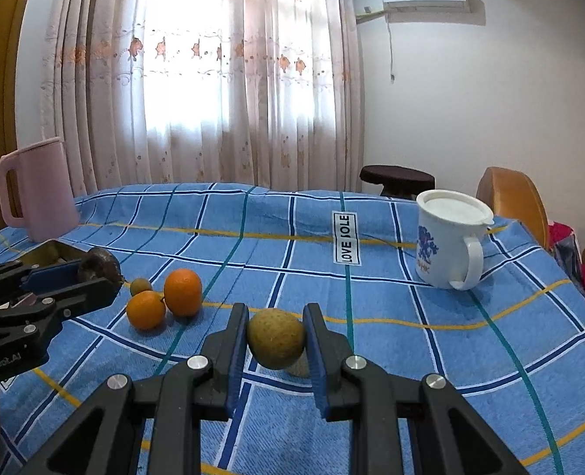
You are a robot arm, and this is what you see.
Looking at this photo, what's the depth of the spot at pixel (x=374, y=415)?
Along the camera's viewing axis, the spot at pixel (x=374, y=415) is 5.2 cm out.
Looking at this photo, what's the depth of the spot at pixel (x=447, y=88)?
Along the camera's viewing axis, the spot at pixel (x=447, y=88) is 174.6 cm out.
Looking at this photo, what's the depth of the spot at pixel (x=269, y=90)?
Along the camera's viewing axis, the spot at pixel (x=269, y=90) is 147.0 cm out.
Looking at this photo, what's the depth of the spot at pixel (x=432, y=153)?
Along the camera's viewing axis, the spot at pixel (x=432, y=153) is 205.4 cm out.
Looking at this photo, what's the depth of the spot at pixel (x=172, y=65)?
Along the camera's viewing axis, the spot at pixel (x=172, y=65) is 102.4 cm out.
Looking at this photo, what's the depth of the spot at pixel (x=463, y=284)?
Along the camera's viewing axis, the spot at pixel (x=463, y=284) is 24.2 cm out.
